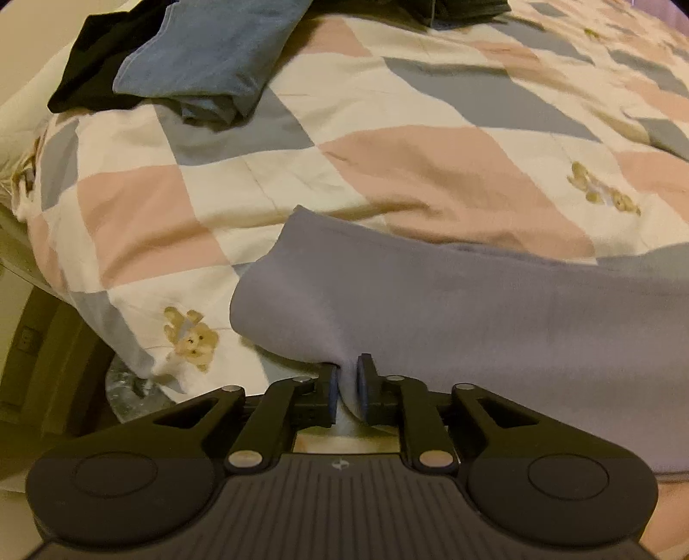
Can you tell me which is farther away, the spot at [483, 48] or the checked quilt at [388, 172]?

spot at [483, 48]

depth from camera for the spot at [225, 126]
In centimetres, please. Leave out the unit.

25.9

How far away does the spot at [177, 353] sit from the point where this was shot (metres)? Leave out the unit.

0.217

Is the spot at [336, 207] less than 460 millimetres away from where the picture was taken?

yes

